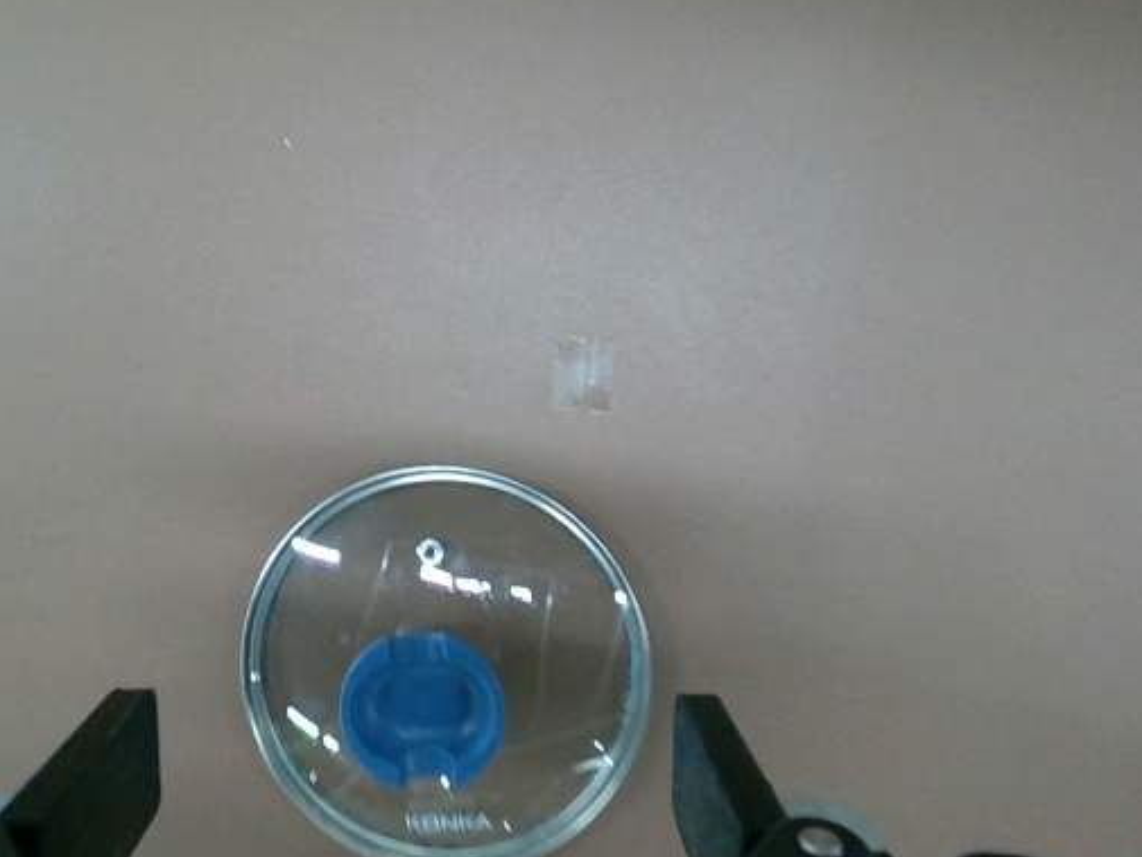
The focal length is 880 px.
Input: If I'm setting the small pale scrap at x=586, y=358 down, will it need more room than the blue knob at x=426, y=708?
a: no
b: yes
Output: a
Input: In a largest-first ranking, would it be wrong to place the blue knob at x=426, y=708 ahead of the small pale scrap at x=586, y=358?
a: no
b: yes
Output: a
